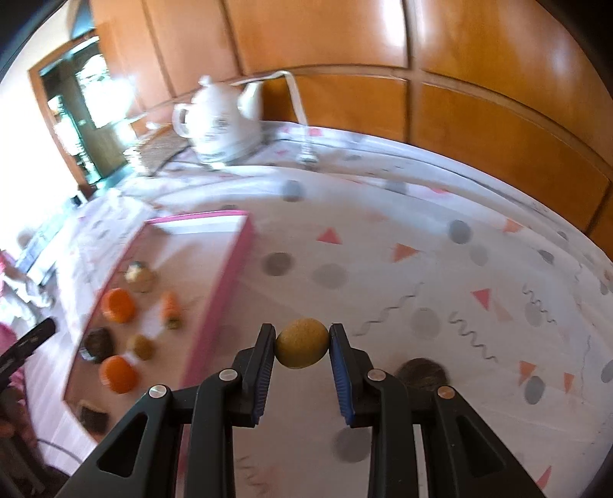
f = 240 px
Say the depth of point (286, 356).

The scene depth at point (286, 356) is 104 millimeters.

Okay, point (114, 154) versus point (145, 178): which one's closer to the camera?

Out of point (114, 154) and point (145, 178), closest to the camera is point (145, 178).

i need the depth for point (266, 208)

From the viewpoint of this photo, point (266, 208) is 297 millimeters away.

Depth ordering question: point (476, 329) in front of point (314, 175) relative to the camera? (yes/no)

Yes.

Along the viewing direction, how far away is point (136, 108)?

Judging by eye, point (136, 108) is 738 millimeters from the camera.

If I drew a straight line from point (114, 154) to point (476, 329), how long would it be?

A straight line from point (114, 154) to point (476, 329) would be 4448 millimeters long.

